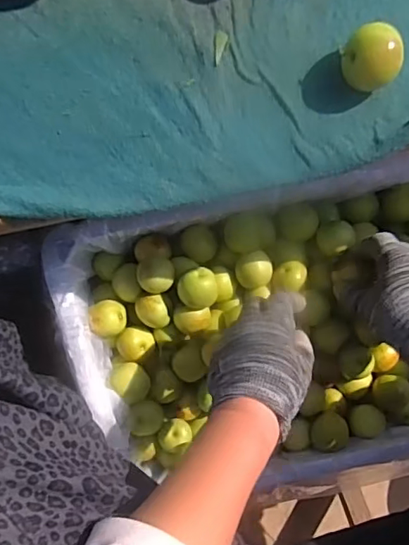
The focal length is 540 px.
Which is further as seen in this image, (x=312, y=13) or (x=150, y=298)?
(x=150, y=298)

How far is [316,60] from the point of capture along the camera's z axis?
39.1 cm

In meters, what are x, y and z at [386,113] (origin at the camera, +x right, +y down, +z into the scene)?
(0.122, -0.102, 0.386)

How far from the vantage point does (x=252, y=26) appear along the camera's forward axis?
391 millimetres

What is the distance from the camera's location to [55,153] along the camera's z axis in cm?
39.1

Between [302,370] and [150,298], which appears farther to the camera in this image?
[150,298]

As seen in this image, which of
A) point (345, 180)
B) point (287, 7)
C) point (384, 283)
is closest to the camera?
point (287, 7)

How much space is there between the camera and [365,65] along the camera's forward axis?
0.366 metres

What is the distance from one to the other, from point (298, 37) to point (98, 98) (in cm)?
13.9

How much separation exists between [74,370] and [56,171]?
0.196 meters

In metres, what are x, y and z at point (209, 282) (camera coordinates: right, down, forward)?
(0.005, 0.013, 0.522)

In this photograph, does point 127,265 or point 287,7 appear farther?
point 127,265

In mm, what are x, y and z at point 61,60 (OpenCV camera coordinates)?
(-94, -134, 394)

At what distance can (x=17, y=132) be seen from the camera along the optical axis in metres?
0.393

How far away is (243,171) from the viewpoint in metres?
0.389

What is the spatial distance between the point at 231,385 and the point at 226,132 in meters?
0.177

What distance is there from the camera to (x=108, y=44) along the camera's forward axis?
39.4 cm

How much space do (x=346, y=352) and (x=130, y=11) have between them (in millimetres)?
341

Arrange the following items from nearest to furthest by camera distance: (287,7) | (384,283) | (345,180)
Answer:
(287,7) < (384,283) < (345,180)

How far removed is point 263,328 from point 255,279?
0.133 m

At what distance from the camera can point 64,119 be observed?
15.43 inches

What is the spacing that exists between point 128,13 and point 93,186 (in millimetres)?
114

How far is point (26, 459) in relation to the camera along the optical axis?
0.310m
